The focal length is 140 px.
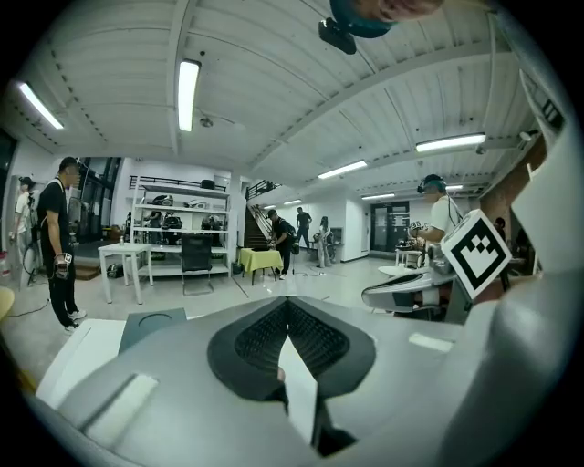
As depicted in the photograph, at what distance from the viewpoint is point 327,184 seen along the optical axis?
477.6 cm

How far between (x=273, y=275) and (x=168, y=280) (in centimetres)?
230.7

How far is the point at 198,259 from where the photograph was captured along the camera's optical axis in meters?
1.971

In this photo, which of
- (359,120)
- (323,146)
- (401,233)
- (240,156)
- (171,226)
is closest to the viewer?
(359,120)

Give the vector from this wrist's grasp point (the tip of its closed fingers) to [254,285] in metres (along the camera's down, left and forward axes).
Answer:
(1.041, 0.699, 2.501)

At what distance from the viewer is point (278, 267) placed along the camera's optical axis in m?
2.838

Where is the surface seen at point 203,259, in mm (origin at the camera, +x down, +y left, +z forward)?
(475, 1402, 2022)

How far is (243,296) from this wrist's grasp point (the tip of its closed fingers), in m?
2.357

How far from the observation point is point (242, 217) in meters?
5.614

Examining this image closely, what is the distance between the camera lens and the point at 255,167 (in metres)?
3.352

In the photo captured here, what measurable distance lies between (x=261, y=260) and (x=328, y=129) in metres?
2.737

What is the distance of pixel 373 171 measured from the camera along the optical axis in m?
3.226

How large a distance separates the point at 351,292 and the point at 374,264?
9.552 feet

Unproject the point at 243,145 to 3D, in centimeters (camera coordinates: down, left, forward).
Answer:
(-188.9, 100.2, 267.7)

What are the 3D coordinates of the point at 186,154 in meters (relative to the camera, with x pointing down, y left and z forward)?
(-1.862, 2.485, 2.645)

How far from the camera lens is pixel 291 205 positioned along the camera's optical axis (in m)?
6.599

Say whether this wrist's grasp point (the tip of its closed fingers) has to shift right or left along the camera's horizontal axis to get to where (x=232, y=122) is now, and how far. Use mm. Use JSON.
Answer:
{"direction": "left", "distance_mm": 849}

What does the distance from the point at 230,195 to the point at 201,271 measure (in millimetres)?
1861

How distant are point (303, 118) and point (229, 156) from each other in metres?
2.157

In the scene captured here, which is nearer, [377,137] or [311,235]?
[377,137]

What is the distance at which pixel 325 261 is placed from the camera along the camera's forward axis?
450.6 cm

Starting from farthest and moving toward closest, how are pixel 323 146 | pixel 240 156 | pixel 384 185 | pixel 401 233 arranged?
pixel 401 233 → pixel 384 185 → pixel 240 156 → pixel 323 146

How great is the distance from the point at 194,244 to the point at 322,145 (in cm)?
307.5

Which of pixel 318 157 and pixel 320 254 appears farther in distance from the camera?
pixel 320 254

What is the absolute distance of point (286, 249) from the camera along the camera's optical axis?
3212 mm

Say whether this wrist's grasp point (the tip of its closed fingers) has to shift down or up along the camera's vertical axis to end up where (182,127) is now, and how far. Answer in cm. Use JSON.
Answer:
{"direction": "up", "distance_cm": 158.1}
